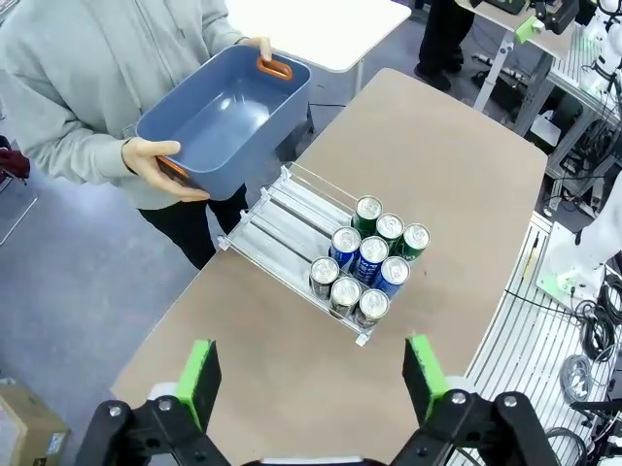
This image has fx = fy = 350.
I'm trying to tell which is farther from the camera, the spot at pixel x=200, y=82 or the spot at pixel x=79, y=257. The spot at pixel x=79, y=257 sits farther back.
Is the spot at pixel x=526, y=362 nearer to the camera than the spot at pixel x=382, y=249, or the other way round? The closer one is the spot at pixel x=382, y=249.
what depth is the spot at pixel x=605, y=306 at That's 78.9 centimetres.
